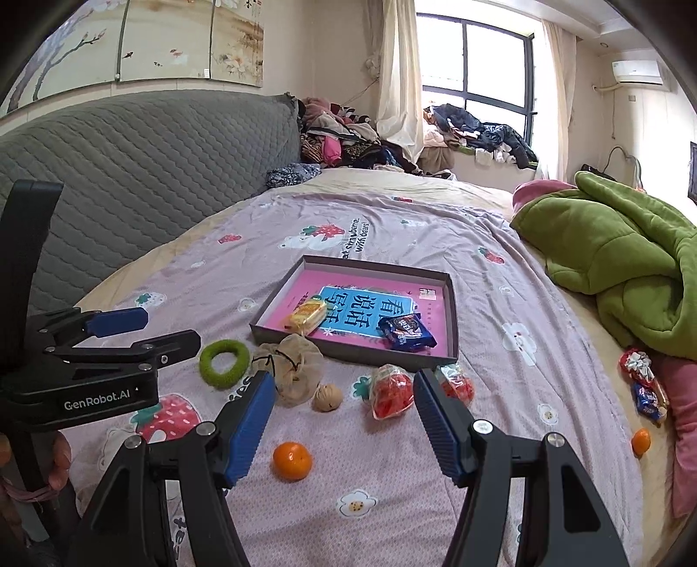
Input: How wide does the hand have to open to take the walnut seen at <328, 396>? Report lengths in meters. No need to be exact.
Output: Roughly 0.03 meters.
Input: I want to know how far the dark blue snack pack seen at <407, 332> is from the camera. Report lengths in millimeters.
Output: I'd say 368 millimeters.
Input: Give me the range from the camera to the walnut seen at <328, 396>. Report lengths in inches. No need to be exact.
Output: That's 11 inches.
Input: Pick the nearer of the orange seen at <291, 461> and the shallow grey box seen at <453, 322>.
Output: The orange.
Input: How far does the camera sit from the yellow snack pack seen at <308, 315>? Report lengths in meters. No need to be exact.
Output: Roughly 0.38 meters from the viewpoint.
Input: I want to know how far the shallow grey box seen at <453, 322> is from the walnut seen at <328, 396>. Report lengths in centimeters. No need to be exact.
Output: About 23 centimeters.
